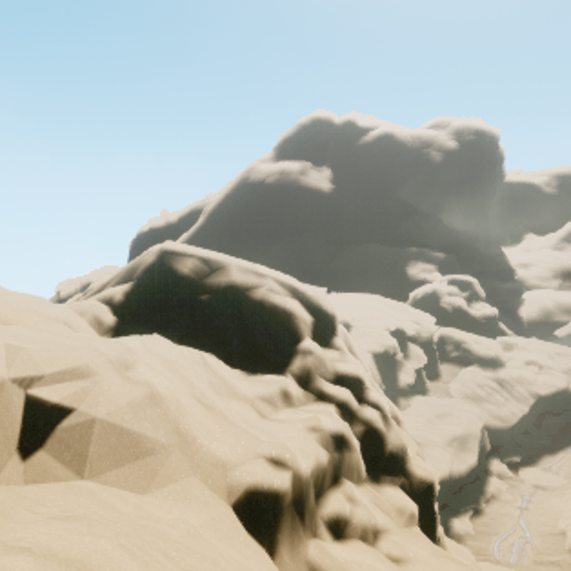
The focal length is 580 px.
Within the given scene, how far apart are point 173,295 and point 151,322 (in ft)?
1.85

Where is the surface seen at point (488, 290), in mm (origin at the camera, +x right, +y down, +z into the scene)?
(24291, 509, 74206)

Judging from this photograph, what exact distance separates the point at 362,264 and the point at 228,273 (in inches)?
2562

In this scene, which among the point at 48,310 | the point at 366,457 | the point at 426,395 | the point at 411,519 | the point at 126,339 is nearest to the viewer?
the point at 126,339

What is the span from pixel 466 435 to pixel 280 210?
149 feet

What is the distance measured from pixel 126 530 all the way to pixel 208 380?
3350 millimetres

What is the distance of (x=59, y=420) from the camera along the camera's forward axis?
4685 mm

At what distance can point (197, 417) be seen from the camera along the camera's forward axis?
595 centimetres

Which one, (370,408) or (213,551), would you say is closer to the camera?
(213,551)

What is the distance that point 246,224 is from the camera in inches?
3106

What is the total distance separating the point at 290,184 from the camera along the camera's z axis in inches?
3096

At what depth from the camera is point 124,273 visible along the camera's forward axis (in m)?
9.48

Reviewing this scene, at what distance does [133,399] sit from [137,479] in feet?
2.61

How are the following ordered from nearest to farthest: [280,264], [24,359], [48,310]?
[24,359]
[48,310]
[280,264]

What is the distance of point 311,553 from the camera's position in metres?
6.04

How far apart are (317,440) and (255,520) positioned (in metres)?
1.81

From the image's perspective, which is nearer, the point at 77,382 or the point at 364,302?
the point at 77,382

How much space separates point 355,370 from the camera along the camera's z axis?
960cm

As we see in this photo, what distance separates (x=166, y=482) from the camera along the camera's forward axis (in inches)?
199

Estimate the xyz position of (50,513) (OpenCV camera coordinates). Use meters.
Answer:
(-1.60, 1.54, 3.82)

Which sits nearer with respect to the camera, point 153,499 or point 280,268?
point 153,499

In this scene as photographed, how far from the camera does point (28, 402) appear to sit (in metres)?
4.61

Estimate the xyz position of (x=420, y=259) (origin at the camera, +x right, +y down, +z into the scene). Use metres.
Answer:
(15.62, -3.16, 70.96)
